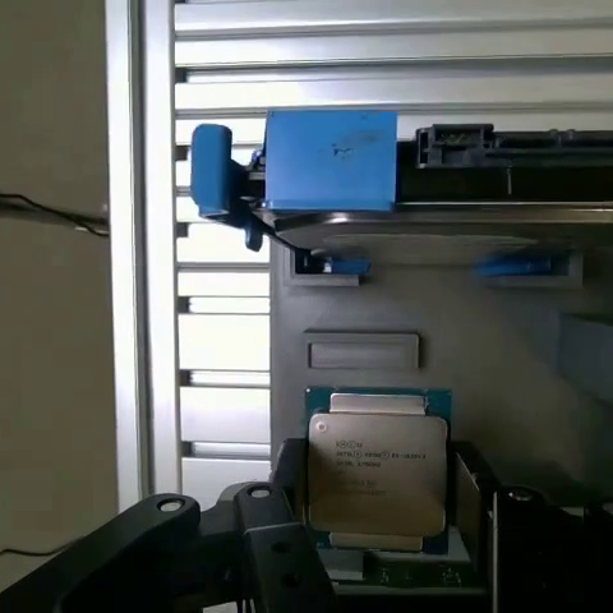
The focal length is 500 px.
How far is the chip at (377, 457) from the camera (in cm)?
13.3
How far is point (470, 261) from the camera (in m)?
0.223
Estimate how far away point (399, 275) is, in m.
0.247
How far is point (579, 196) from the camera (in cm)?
9.8
